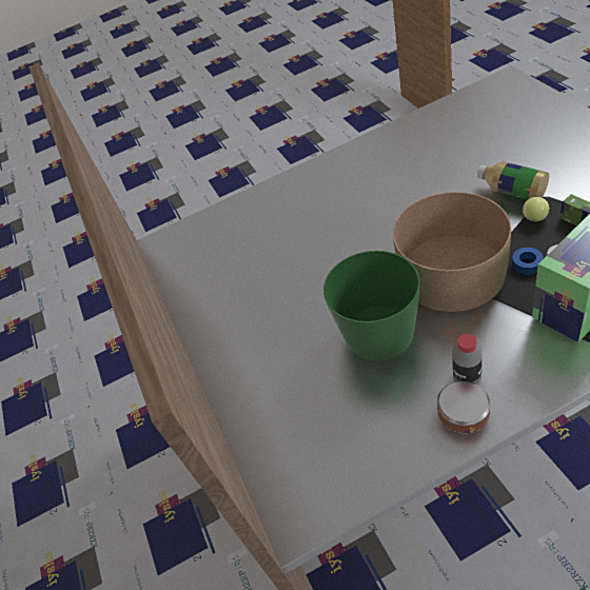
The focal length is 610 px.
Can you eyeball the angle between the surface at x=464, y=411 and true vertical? 90 degrees.
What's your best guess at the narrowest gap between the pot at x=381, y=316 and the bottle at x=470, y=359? 86 mm.
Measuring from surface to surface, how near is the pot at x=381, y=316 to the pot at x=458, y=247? 12 mm.
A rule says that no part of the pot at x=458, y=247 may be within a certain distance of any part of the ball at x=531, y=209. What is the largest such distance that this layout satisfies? 96 mm.
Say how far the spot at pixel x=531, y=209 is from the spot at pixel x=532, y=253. 106 mm.
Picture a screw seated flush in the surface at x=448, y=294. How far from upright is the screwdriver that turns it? 88 degrees.
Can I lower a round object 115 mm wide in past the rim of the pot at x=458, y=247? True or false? True.
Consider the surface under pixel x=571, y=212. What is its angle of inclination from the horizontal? 89 degrees.
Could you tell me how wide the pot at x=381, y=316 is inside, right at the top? 165 mm.
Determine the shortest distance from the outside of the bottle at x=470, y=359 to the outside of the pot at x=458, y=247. 115 mm.
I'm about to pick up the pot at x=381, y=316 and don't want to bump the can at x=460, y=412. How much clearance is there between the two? 114 mm.
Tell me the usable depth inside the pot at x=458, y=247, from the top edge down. 114 mm.
